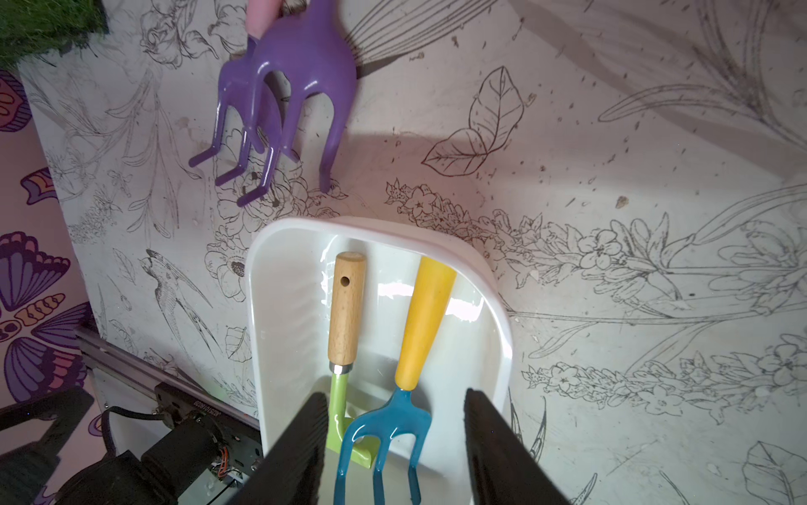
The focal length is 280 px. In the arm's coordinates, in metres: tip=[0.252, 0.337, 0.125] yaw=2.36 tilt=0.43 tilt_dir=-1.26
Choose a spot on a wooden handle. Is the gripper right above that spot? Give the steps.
Wooden handle: at (351, 261)
Going straight down, the gripper lands at: (461, 282)
Error right in the picture ≈ -0.075 m
Error up in the picture ≈ 0.010 m
Picture right, in the arm's axes = (cos(yaw), sin(yaw)) = (cos(2.36), sin(2.36)) = (-0.710, 0.704)
Picture up, in the arm's axes = (-sin(yaw), cos(yaw)) = (-0.704, -0.710)
Move = error right · picture right + error up · picture up = -0.075 · (-0.710, 0.704) + 0.010 · (-0.704, -0.710) = (0.046, -0.060) m
Goal = tip + move = (0.252, 0.337) + (0.046, -0.060) = (0.298, 0.277) m
Length of the move = √(0.046² + (-0.060)²) = 0.076 m
Lined up (within 0.02 m)? 0.076 ≥ 0.02, so no
